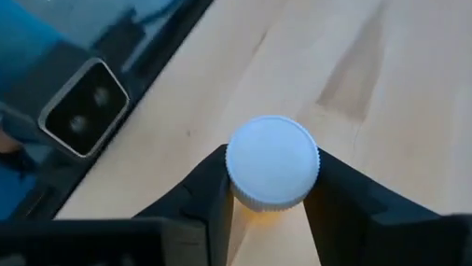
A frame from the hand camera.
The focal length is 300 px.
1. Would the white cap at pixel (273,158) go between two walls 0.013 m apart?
Nope.
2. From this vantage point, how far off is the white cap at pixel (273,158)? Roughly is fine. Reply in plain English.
Approximately 0.09 m.
